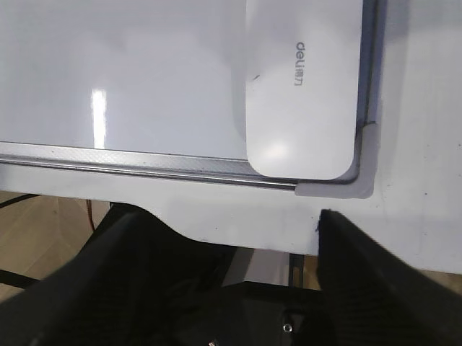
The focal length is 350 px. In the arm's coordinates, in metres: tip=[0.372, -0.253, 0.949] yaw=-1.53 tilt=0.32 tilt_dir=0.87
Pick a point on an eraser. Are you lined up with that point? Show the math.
Eraser: at (302, 87)
Going straight down, the gripper lands at: (264, 169)
Offset right in the image: about 0.020 m
Offset up in the image: about 0.048 m
Image right, in the arm's axes = (cos(yaw), sin(yaw)) = (cos(-1.53), sin(-1.53)) = (0.041, -0.999)
Image up, in the arm's axes = (-sin(yaw), cos(yaw)) = (0.999, 0.041)
Move = offset right * image right + offset up * image up = 0.020 * (0.041, -0.999) + 0.048 * (0.999, 0.041) = (0.049, -0.018) m
New position = tip + move = (0.372, -0.253) + (0.049, -0.018) = (0.421, -0.271) m
Distance to move = sqrt(0.049^2 + (-0.018)^2) = 0.052 m
Lined up (within 0.02 m)? 0.052 >= 0.02, so no
